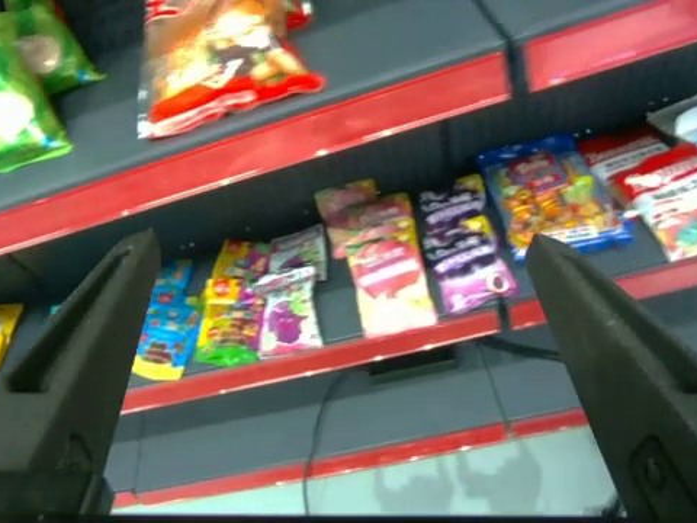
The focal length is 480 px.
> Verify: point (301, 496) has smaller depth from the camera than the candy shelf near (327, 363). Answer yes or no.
No.
